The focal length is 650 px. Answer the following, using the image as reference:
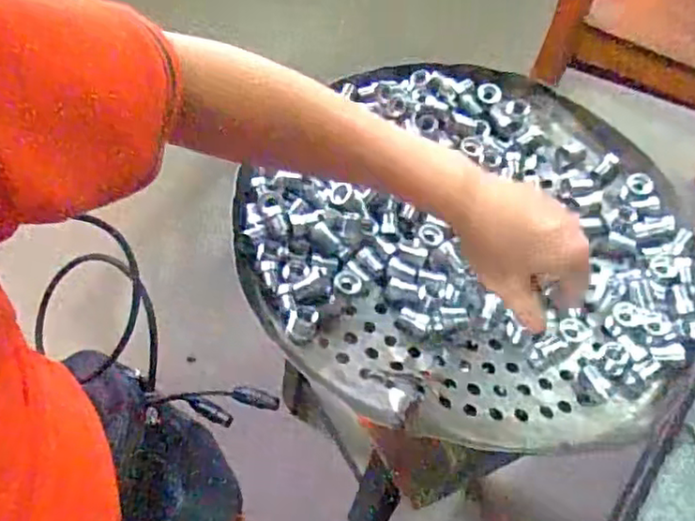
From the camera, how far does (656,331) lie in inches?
20.54

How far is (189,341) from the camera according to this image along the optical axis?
80.9 cm

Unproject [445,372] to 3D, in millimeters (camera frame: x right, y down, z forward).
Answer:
(72, 83, 489)

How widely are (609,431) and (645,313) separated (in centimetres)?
10.6

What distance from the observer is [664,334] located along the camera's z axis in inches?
20.49

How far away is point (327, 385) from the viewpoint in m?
0.452

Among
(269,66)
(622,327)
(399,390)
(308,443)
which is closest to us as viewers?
(269,66)

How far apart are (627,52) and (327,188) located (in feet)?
1.911

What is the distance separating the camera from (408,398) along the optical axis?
0.449 m

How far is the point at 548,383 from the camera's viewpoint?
0.503 metres

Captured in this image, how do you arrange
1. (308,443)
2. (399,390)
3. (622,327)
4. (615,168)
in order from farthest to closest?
(308,443), (615,168), (622,327), (399,390)

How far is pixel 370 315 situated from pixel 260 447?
48.0cm

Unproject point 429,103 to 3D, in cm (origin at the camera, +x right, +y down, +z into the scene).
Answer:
(7.6, -14.7, 61.8)

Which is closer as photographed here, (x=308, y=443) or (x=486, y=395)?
(x=486, y=395)

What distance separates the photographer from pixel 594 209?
592 millimetres

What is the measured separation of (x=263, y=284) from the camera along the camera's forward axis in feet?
1.603

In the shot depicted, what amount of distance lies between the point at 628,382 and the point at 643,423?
0.110 ft

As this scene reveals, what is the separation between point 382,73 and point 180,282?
360 millimetres

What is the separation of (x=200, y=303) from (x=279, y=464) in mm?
273

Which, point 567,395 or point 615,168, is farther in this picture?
point 615,168

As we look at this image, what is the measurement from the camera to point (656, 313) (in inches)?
20.76

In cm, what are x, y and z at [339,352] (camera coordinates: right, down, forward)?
(-0.6, 6.8, 48.1)

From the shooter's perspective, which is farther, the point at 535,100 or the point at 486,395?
the point at 535,100
